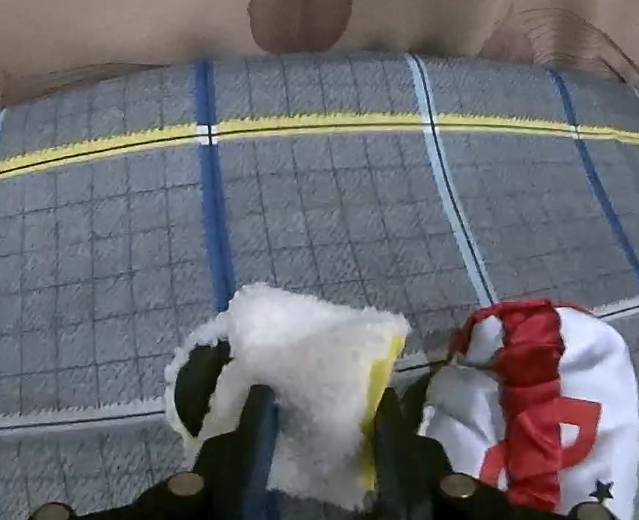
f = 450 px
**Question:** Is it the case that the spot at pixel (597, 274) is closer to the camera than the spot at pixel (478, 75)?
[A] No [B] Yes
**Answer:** [B] Yes

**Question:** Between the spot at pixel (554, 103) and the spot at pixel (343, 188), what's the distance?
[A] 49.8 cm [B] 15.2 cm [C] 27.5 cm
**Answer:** [B] 15.2 cm

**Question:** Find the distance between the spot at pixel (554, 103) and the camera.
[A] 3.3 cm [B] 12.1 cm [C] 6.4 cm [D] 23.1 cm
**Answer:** [D] 23.1 cm

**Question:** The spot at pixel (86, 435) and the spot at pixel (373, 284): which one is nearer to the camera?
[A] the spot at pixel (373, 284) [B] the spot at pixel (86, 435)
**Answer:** [B] the spot at pixel (86, 435)

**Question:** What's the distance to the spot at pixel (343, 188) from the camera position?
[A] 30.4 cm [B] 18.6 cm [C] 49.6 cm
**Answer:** [B] 18.6 cm

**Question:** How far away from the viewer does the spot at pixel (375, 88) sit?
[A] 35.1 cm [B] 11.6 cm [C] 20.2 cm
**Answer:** [C] 20.2 cm

